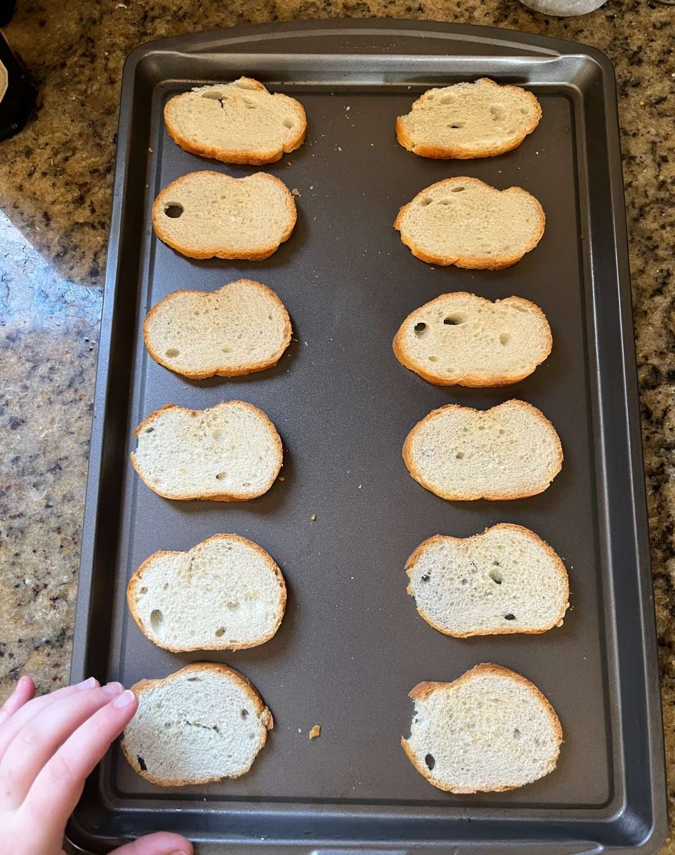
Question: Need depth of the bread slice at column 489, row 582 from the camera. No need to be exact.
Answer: Somewhere near 62 cm.

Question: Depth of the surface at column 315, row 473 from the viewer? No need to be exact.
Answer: Approximately 63 cm.

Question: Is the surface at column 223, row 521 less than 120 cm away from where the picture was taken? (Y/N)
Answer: Y

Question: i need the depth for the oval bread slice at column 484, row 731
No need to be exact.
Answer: About 60 cm.

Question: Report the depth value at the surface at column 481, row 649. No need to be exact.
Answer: It's roughly 61 cm from the lens.

